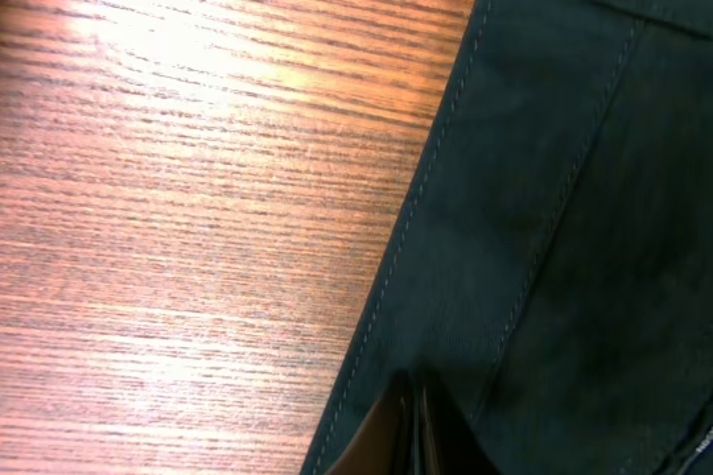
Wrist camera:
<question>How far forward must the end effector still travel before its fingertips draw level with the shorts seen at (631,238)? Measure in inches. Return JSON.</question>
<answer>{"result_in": 1}</answer>
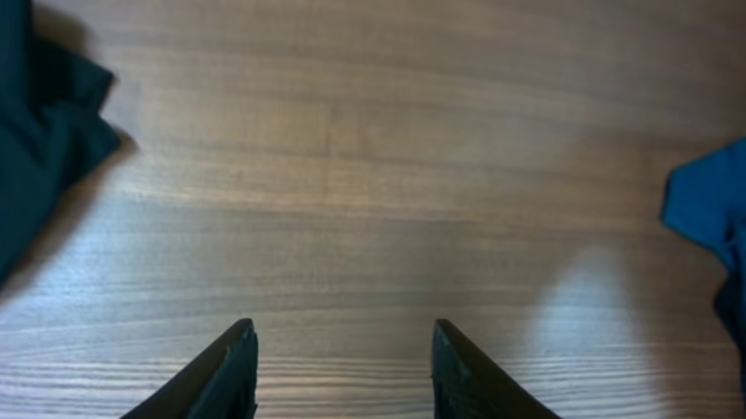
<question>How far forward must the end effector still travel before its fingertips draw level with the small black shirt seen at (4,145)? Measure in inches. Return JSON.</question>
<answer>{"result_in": 7}</answer>
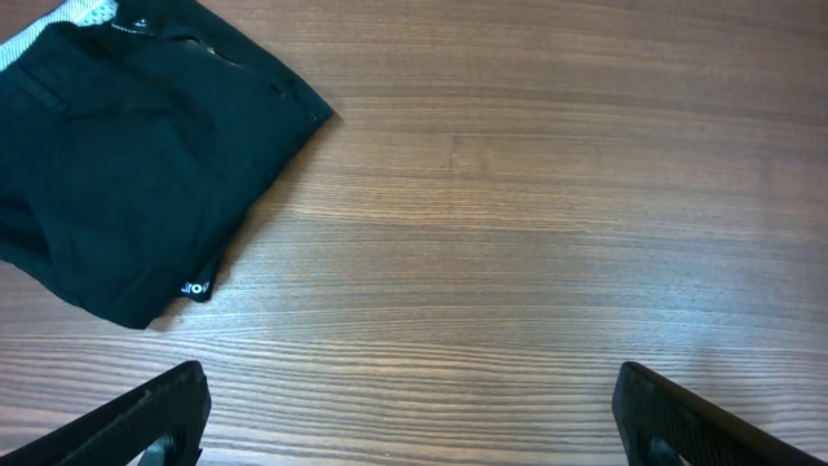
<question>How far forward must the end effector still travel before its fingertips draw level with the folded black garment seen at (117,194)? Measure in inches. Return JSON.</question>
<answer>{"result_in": 10}</answer>
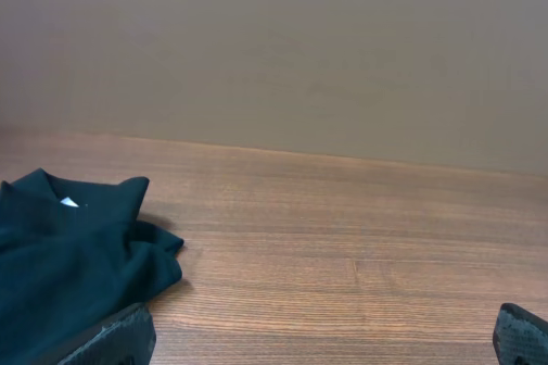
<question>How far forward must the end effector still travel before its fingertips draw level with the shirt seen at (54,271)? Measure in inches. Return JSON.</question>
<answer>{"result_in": 5}</answer>
